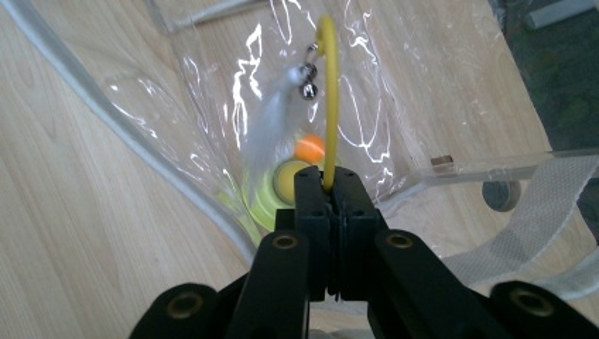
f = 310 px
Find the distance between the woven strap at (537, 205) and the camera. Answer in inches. Its depth is about 6.4 inches.
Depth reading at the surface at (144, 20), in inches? Around 11.3 inches.
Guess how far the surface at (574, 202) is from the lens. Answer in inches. I'd say 5.9 inches.
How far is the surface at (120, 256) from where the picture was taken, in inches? Depth: 10.7 inches.
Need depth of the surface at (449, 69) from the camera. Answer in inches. Close to 13.3 inches.
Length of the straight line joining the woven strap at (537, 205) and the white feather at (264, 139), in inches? Somewhere around 8.5 inches.
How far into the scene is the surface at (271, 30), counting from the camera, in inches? Roughly 12.1 inches.
